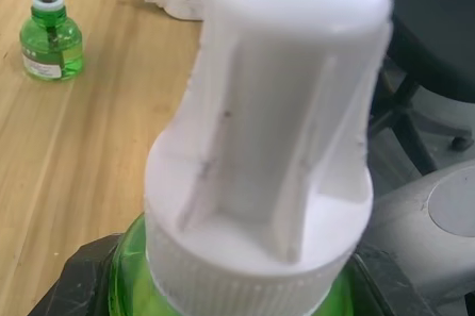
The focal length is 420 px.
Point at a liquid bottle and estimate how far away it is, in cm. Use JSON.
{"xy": [230, 306], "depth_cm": 5.6}
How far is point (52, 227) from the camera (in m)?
0.22
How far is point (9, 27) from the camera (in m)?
0.34
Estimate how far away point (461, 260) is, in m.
0.28
